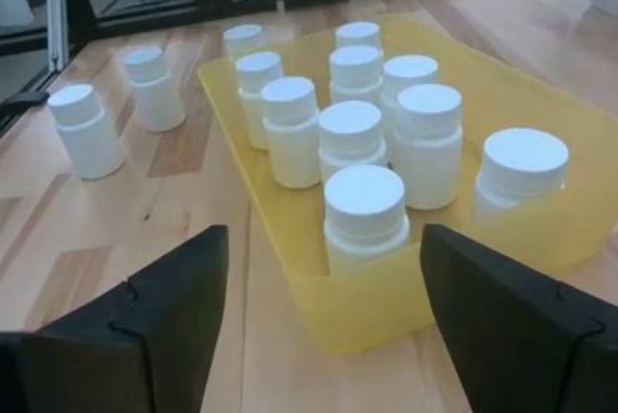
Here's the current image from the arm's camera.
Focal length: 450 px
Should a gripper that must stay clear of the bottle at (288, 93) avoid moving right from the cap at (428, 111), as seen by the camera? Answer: no
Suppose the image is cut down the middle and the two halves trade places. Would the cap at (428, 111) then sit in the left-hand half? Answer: yes
